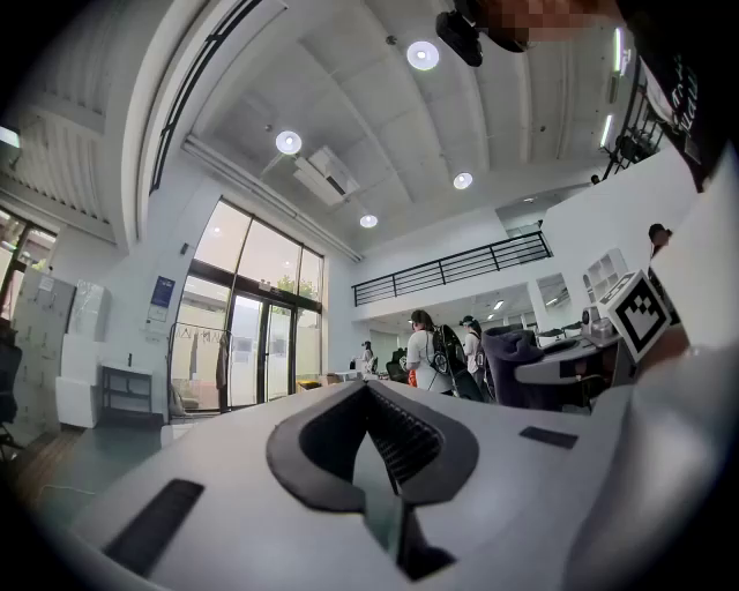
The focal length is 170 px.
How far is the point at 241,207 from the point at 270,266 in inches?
60.81

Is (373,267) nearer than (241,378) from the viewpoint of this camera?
No

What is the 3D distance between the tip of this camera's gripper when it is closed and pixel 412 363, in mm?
1637

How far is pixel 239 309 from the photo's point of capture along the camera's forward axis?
2.949 meters

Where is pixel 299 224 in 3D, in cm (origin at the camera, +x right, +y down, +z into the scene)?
(-176.2, -196.9, 430.8)

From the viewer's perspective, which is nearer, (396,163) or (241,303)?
(241,303)

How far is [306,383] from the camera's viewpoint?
3.647m

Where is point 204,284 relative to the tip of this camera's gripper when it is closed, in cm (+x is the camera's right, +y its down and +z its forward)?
(-282.9, -28.9, 231.5)

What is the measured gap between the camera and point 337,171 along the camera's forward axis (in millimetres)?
3349

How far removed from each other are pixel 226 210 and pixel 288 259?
6.042ft

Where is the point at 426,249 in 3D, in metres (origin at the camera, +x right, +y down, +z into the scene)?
(1.814, -1.429, 4.927)

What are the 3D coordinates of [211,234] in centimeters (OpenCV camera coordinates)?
(-294.7, -121.3, 260.0)

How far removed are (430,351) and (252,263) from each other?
3.719 meters

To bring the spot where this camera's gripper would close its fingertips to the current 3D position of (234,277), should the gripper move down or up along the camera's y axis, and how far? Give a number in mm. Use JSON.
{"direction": "up", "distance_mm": 449}

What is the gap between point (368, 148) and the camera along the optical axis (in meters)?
3.535

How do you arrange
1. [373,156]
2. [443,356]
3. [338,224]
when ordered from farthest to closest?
[338,224]
[373,156]
[443,356]

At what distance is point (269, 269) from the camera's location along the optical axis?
3.679 meters

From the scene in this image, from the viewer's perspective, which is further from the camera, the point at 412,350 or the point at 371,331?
the point at 371,331

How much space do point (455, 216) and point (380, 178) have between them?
2.515 metres

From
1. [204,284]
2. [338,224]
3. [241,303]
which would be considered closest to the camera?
[204,284]

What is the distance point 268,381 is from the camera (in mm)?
3099

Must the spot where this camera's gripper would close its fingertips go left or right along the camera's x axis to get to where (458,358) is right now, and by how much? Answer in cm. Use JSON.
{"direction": "right", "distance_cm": 85.9}

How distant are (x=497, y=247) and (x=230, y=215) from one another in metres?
6.442

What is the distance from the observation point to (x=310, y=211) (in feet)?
15.184

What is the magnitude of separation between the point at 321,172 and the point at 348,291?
11.493 ft

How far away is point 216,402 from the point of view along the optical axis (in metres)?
2.114

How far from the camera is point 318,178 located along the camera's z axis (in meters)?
3.494
